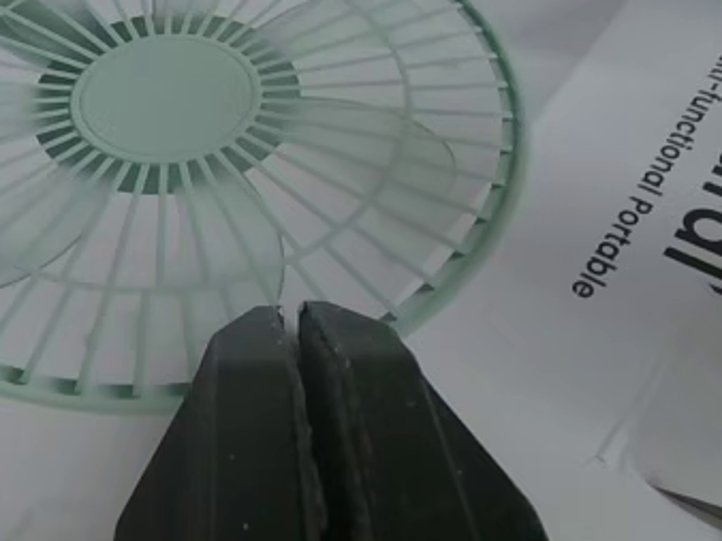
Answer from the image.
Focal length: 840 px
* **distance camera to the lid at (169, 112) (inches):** 5
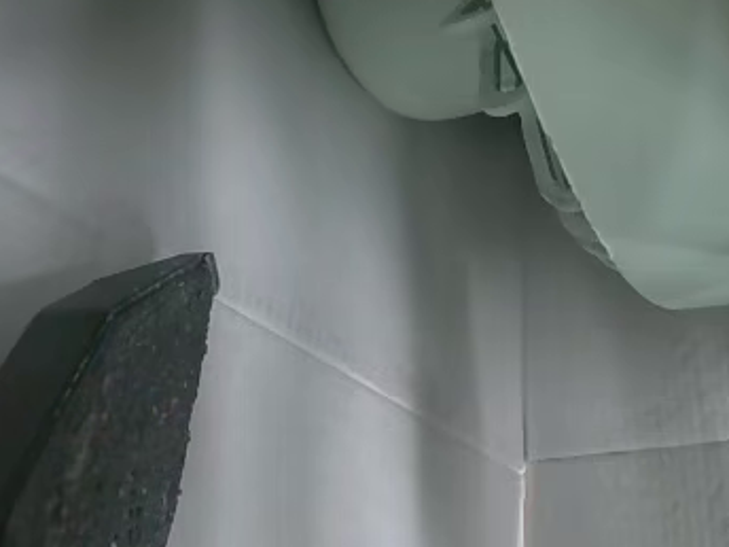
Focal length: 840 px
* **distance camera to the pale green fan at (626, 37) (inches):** 3
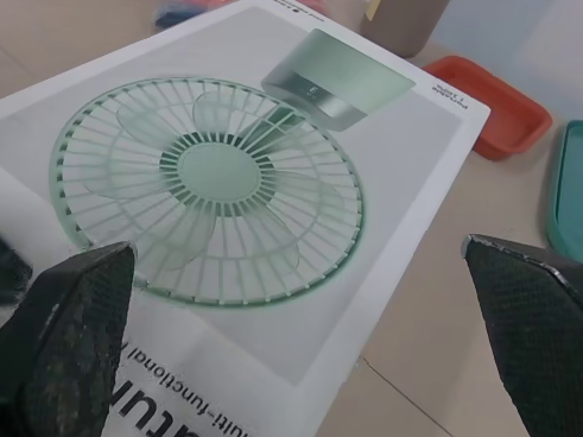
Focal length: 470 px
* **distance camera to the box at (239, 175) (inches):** 6
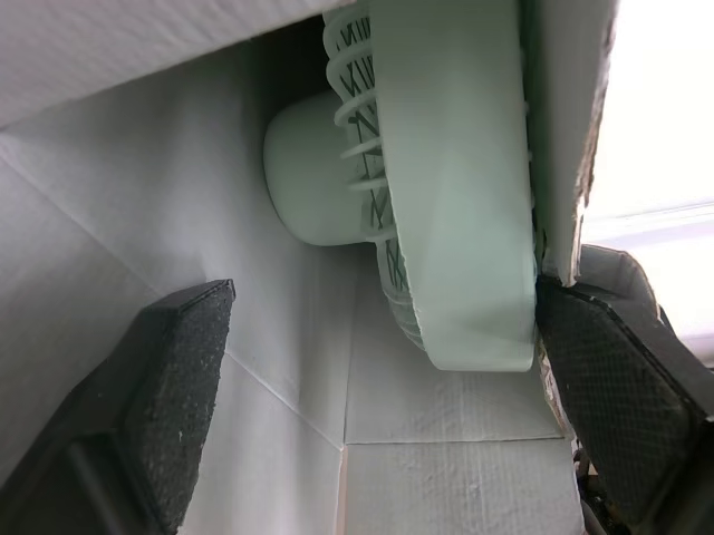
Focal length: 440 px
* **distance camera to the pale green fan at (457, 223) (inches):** 3
